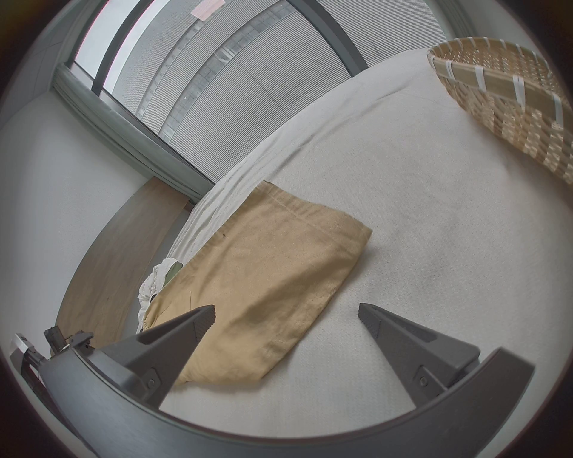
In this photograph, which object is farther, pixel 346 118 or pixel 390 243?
pixel 346 118

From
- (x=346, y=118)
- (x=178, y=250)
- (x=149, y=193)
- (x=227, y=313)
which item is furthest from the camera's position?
(x=149, y=193)

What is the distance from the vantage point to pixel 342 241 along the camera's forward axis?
4.36 inches

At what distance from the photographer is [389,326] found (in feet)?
0.179

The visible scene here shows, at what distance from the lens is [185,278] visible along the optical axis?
294mm

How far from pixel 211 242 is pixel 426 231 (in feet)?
1.087

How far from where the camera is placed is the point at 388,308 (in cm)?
7.6

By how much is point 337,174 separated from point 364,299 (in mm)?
148

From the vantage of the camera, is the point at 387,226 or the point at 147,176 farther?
the point at 147,176

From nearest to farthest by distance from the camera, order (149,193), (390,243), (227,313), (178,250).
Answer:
(390,243) < (227,313) < (178,250) < (149,193)

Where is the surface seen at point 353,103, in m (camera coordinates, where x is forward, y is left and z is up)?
(0.296, -0.166, 0.309)

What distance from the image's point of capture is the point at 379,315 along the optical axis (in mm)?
64

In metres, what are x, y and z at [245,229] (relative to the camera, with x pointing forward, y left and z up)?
(0.249, 0.065, 0.001)

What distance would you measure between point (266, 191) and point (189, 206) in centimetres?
127.8

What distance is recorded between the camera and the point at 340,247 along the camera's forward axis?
0.360 ft

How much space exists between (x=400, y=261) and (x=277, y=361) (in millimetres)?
115

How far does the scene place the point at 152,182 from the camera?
40.06 inches

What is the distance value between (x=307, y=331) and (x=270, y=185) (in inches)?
9.14

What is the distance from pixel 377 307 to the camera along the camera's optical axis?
7.1cm

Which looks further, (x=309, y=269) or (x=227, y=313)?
(x=227, y=313)

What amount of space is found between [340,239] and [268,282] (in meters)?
0.072

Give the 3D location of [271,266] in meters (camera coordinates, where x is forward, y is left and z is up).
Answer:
(0.149, 0.013, -0.036)

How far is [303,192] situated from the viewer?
21.1 centimetres
